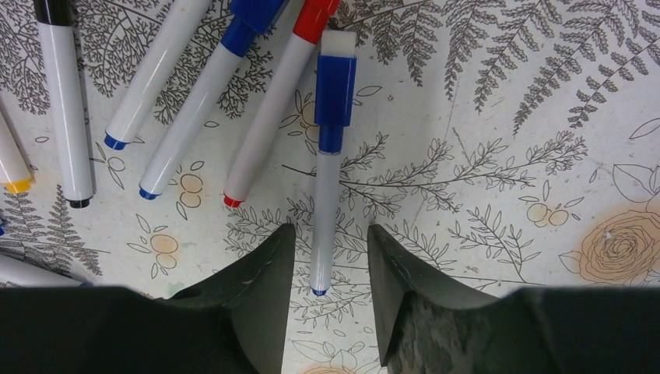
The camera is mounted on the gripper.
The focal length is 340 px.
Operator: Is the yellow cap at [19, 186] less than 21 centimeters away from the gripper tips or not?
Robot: yes
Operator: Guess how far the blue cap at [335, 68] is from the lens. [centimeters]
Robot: 11.1 centimeters
